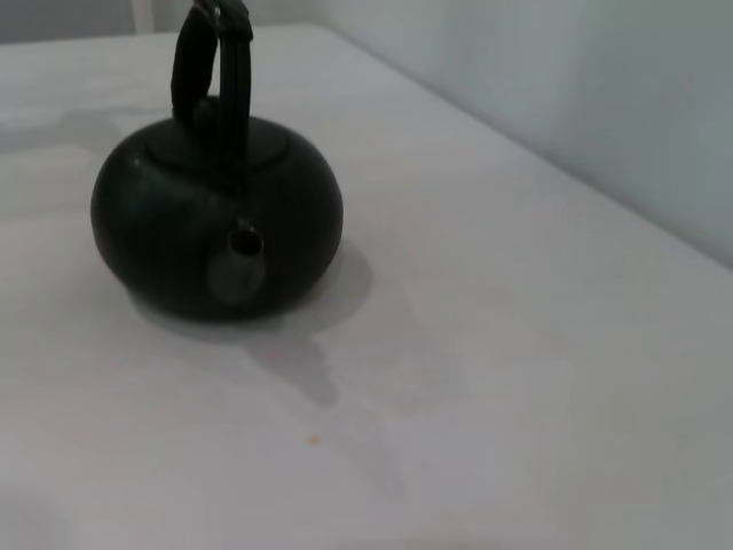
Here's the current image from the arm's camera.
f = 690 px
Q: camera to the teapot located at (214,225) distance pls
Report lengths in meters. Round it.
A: ~0.30 m
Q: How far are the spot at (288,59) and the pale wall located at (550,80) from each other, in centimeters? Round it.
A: ~29 cm
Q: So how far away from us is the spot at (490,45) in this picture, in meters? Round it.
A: ~0.59 m
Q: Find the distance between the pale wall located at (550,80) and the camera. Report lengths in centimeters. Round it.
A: ~54 cm
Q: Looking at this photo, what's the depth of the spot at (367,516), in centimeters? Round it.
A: ~27 cm
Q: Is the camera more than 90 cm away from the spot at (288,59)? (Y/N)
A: N
